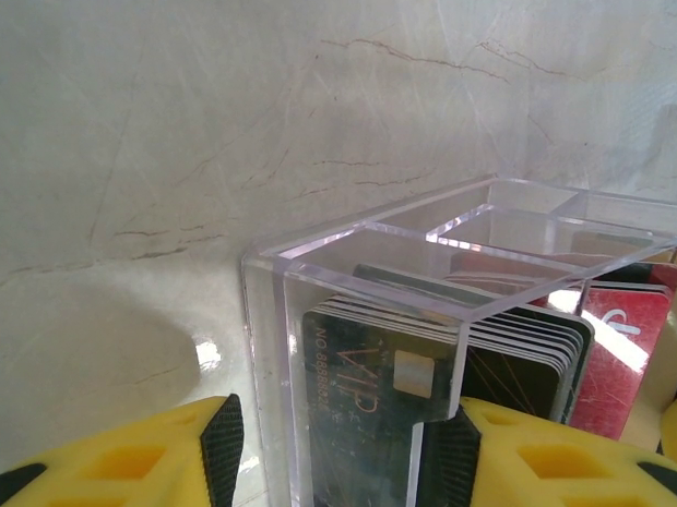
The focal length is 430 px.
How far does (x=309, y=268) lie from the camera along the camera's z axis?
0.099 metres

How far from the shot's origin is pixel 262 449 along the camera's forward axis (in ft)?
0.389

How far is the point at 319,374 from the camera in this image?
0.335 ft

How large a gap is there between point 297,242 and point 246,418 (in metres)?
0.049

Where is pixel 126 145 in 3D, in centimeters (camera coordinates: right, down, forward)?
(-3.6, -1.8, 7.2)

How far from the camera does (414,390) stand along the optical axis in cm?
8.6

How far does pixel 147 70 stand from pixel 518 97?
117mm

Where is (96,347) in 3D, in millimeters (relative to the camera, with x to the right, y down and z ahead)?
(-46, 18, 80)

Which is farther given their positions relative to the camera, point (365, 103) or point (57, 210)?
point (365, 103)

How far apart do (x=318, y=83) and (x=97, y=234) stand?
53 mm

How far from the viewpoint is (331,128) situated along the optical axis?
98mm

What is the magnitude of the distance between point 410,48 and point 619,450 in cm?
9.3

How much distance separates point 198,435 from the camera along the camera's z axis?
7.0 centimetres

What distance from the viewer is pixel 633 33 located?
17.9cm

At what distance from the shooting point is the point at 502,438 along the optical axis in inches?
2.72

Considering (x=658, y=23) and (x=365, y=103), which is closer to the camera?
(x=365, y=103)

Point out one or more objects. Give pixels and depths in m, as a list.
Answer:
- credit cards (375, 376): 0.091 m
